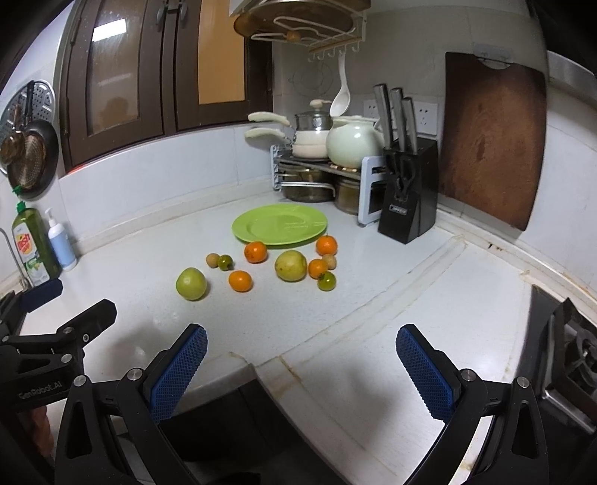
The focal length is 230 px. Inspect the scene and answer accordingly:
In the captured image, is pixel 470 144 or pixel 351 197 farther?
pixel 351 197

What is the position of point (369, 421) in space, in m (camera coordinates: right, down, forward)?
(0.067, 0.164, 0.179)

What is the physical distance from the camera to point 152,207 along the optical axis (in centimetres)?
58.2

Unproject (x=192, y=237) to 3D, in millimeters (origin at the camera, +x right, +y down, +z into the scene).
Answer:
(-268, -47, 517)

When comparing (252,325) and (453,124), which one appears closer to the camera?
(252,325)

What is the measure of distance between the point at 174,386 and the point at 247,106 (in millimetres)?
848

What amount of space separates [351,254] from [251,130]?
505 mm

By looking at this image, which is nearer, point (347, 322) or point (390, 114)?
point (347, 322)

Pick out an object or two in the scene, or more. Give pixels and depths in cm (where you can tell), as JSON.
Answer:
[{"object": "yellow-green apple", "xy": [291, 265], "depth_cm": 35.0}, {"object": "gas stove", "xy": [568, 353]}, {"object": "green plate", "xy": [280, 225], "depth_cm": 54.3}, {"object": "green apple", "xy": [191, 284], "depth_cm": 31.4}]

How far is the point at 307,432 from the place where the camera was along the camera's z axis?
17.4cm

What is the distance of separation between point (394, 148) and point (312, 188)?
300mm

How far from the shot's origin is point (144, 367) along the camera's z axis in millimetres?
219

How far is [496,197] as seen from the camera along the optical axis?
14.64 inches

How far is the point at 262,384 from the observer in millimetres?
222

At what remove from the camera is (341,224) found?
0.553 meters

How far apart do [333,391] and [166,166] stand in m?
0.690

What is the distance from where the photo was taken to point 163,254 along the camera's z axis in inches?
17.67

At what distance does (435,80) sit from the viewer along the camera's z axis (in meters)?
0.377
